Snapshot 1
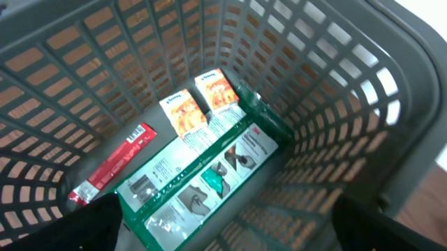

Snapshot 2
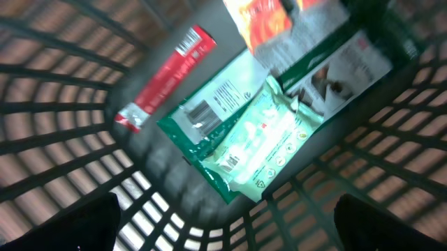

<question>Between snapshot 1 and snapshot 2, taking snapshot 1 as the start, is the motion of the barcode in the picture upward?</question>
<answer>yes</answer>
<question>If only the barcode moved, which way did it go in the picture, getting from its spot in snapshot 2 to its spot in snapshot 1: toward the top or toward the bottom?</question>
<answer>toward the bottom</answer>
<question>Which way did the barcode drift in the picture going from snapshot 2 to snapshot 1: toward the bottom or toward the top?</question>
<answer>toward the bottom</answer>
